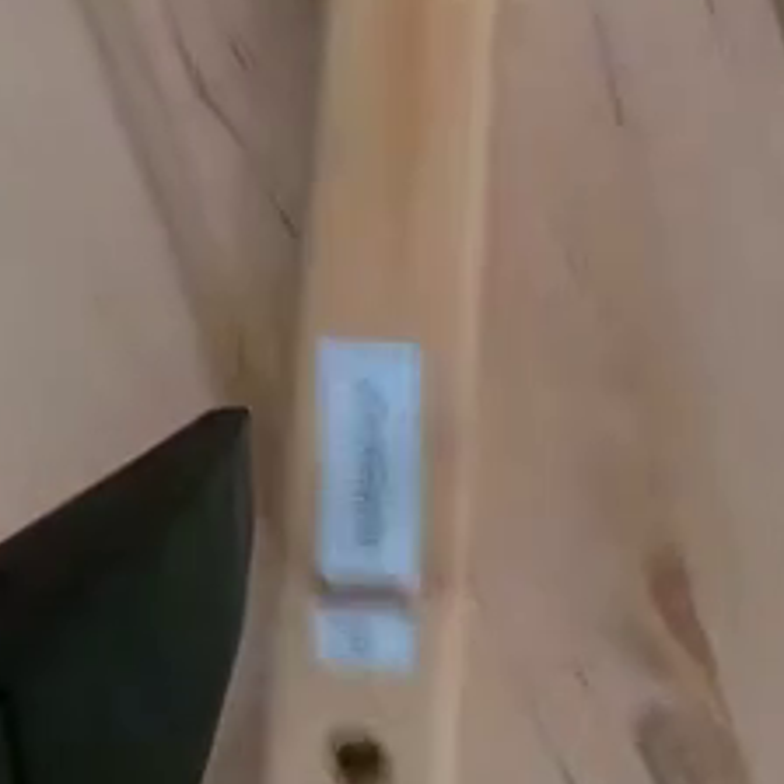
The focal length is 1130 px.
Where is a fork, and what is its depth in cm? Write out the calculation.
Pixel: (393, 148)
Edge pixels: (305, 244), (480, 256)
Size in pixels = √((480 - 305)² + (256 - 244)²) = 175 px
Real size ≈ 2.2 cm
Distance from the camera = focal length · real size / size in pixels = 1130 · 2.2 / 175 = 14.2 cm
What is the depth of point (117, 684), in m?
0.07
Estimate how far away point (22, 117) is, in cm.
14.8
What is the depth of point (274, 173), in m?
0.15
